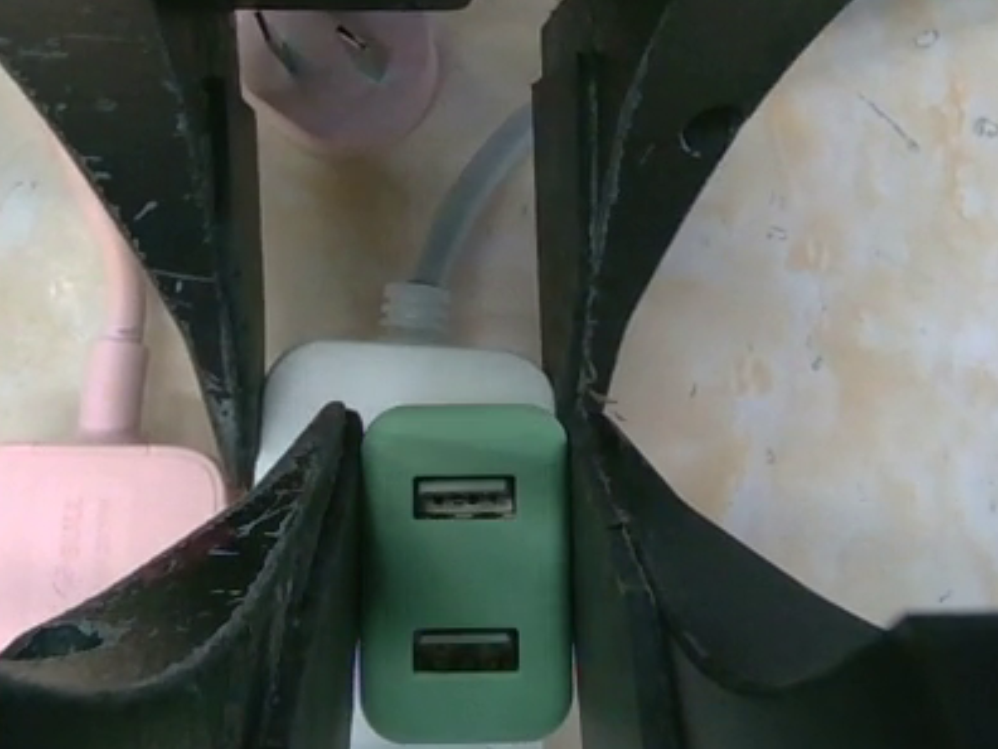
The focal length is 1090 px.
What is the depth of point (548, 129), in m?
0.175
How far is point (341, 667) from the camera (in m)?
0.108
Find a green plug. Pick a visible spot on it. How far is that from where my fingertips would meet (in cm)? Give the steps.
Where the fingertips would meet: pixel (478, 438), depth ~ 14.9 cm
Green plug: pixel (464, 626), depth ~ 12.8 cm
Ahead = object depth - fingertip depth = 12.8 - 14.9 = -2.1 cm
Right of the fingertips ~ -0.1 cm
Down from the fingertips ~ 1.9 cm
Total distance = sqrt(ahead**2 + right**2 + down**2) = sqrt((-2.1)**2 + (-0.1)**2 + 1.9**2) = 2.8 cm
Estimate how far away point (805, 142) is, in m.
0.234
